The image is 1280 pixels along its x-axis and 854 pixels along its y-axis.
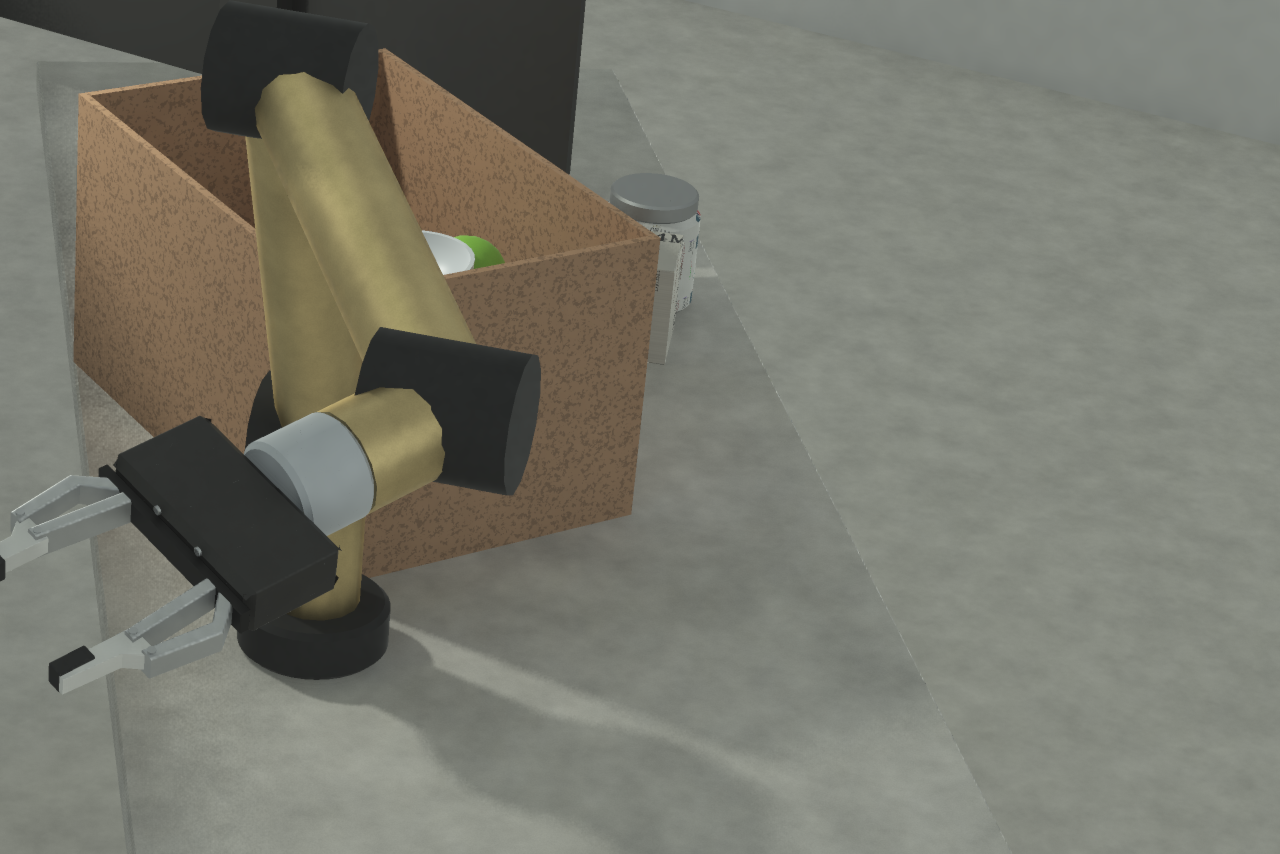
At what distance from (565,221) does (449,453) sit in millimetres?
716

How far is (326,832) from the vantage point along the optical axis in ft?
6.811

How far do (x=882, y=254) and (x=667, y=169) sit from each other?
41.0cm

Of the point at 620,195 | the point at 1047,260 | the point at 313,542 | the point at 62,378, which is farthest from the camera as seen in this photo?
the point at 1047,260

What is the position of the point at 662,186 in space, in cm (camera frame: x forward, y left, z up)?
(275.9, -1.8, 19.5)

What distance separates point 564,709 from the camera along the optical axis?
2.226 meters

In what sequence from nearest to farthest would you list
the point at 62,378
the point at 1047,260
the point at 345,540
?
the point at 345,540 → the point at 62,378 → the point at 1047,260

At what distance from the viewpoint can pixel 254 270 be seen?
231.9 cm

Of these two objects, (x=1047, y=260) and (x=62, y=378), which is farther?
(x=1047, y=260)

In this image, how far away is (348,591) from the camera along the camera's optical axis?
2231mm

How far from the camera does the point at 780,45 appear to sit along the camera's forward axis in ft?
19.201

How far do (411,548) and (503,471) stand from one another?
2.008 ft

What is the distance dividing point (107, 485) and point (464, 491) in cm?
67.2

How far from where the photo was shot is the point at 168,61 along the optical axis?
291.9 centimetres

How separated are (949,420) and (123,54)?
165.8cm

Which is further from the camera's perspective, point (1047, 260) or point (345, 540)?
point (1047, 260)

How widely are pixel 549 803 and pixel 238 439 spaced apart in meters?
0.413

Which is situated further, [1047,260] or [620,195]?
[1047,260]

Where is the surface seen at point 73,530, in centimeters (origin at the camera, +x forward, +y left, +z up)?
(169.5, 28.1, -5.1)

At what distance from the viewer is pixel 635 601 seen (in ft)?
7.741

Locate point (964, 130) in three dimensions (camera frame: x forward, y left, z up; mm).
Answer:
(5583, -531, 485)

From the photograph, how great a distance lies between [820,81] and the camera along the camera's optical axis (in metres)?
5.719

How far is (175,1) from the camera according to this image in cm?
289.2
